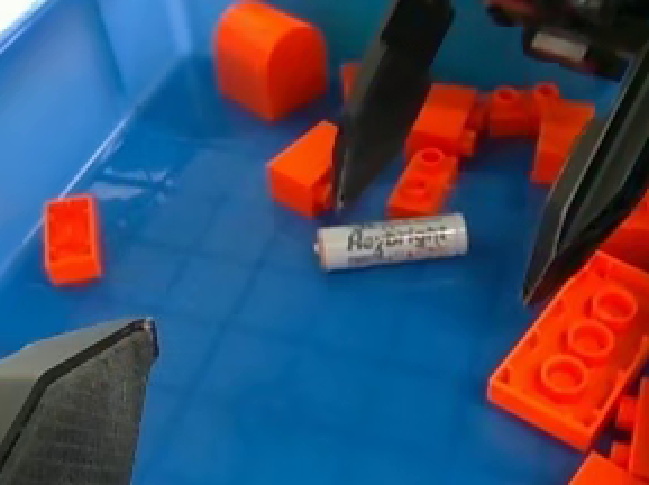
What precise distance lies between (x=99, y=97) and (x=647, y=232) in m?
0.193

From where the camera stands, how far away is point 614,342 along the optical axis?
0.775ft

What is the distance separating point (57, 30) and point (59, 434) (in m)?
0.247

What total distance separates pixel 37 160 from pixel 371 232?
0.113 meters

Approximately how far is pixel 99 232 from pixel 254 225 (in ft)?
0.161

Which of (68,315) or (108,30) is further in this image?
(108,30)

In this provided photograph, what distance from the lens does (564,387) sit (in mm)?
229

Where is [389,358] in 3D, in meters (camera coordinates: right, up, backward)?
(0.019, -0.033, -0.249)

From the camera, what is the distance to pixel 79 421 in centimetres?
8.0

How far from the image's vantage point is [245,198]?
0.304 m

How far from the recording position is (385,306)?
0.263m

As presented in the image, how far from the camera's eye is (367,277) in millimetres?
272

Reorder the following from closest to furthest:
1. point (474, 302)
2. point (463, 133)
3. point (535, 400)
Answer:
1. point (535, 400)
2. point (474, 302)
3. point (463, 133)

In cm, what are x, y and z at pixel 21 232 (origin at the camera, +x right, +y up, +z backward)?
(-9.6, 0.3, -28.9)

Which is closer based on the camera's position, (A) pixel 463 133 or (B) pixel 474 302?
(B) pixel 474 302

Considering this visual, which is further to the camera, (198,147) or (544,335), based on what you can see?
(198,147)

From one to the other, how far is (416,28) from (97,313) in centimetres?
13.0

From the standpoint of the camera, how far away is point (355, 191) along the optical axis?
0.933 ft

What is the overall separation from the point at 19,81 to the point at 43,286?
64 mm

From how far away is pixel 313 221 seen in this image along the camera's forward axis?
0.292 m

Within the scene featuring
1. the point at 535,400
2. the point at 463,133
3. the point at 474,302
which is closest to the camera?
the point at 535,400

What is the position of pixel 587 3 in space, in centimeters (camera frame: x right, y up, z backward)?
(6.6, 6.0, -21.9)

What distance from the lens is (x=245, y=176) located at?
0.312 meters
